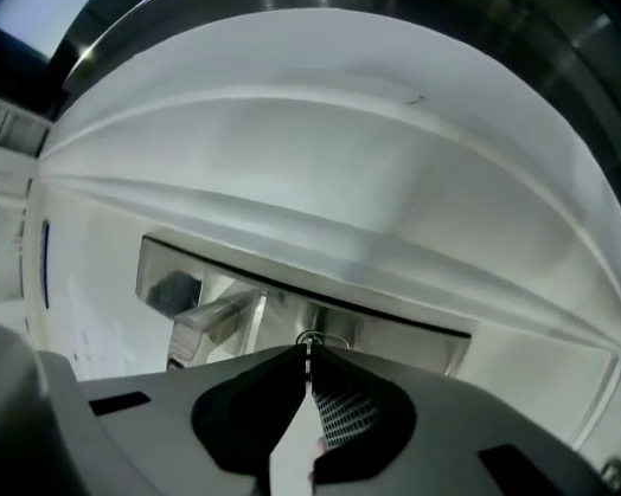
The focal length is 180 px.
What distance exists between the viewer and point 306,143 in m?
0.092

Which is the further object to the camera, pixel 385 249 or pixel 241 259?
pixel 241 259

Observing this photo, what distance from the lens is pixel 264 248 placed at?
0.106m

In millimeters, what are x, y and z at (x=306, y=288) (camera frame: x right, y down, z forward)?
(-3, 30, 131)

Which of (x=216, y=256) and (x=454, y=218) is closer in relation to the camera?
(x=454, y=218)

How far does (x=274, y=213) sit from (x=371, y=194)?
56 mm

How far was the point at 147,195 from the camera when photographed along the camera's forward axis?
0.118 metres

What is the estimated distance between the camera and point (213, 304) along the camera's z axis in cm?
11.4

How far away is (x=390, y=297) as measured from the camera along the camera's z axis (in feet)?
0.390

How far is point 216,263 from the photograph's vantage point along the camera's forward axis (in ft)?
0.461

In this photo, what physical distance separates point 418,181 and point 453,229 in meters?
0.034

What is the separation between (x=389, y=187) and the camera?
0.295 ft

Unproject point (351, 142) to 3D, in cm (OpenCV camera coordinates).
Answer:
(2.2, -5.7, 8.8)

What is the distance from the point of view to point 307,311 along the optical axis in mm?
122

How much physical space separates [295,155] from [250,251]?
6.3 cm

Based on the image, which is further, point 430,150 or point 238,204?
point 238,204

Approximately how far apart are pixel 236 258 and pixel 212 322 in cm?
5.7

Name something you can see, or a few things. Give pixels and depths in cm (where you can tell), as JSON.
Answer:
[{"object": "keyhole", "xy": [309, 341]}, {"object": "steel lock plate", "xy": [403, 329], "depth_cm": 11.7}]
